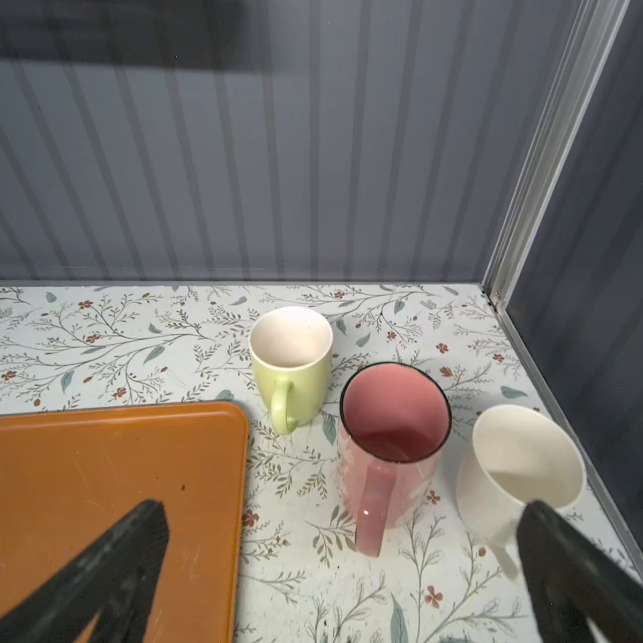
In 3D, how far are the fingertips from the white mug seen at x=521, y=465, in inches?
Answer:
11.6in
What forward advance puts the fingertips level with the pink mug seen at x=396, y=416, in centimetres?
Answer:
21.0cm
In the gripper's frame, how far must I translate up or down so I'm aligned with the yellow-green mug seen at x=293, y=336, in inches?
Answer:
4.2in down
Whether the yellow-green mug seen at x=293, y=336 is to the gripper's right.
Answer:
nope
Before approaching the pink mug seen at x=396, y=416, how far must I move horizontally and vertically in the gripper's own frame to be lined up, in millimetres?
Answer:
46mm right / 149mm down
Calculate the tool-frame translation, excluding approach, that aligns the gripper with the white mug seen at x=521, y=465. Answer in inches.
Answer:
6.2in right / 6.8in down
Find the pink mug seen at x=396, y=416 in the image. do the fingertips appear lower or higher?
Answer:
lower
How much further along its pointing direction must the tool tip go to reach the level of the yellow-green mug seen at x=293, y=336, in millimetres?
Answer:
280mm
